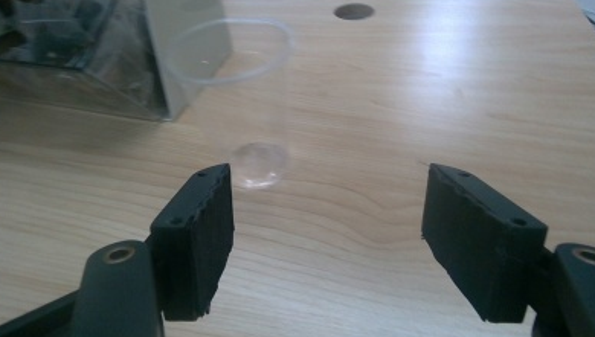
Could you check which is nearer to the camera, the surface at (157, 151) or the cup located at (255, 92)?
cup located at (255, 92)
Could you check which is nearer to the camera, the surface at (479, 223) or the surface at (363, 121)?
surface at (479, 223)
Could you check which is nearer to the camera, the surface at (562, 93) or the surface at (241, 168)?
surface at (241, 168)
